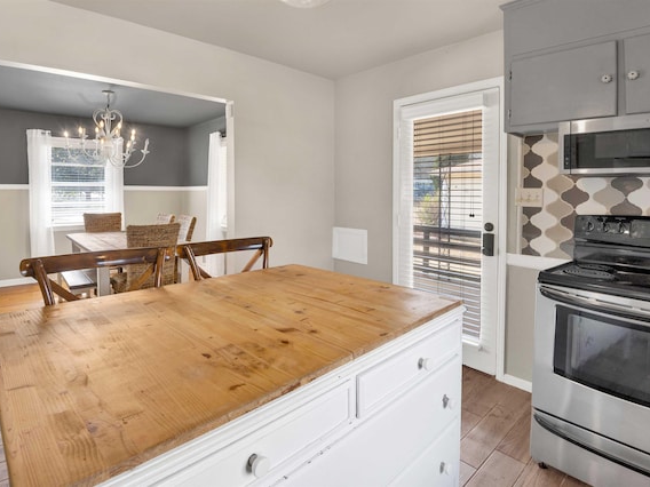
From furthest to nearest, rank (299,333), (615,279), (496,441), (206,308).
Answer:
(496,441), (615,279), (206,308), (299,333)

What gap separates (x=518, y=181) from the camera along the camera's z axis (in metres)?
2.65

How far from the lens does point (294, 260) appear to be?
3733 millimetres

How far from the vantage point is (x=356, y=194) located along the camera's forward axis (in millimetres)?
3793

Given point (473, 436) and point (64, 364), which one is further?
point (473, 436)

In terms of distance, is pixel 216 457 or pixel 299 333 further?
pixel 299 333

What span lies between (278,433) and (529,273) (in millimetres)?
2330

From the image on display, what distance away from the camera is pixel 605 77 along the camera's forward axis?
1.92m

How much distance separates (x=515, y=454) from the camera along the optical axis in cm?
204

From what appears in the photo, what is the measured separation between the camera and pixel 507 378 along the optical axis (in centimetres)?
278

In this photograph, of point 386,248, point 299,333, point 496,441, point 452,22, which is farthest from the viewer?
point 386,248

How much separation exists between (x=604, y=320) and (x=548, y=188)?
1.07m

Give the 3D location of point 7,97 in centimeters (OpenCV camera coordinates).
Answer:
(-405, -186, 520)

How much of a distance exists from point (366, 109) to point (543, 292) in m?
2.34

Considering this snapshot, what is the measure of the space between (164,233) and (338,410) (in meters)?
2.93

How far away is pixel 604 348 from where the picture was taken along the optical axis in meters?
1.74

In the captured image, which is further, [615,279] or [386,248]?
[386,248]

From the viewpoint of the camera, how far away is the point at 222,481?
2.44ft

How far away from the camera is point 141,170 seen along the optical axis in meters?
7.05

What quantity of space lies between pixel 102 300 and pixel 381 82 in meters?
2.88

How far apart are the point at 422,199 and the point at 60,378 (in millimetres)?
2816

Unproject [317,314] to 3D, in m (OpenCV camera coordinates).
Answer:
(-0.02, 0.23, 1.29)

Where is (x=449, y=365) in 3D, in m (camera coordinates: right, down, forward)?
(0.44, 0.43, 1.42)
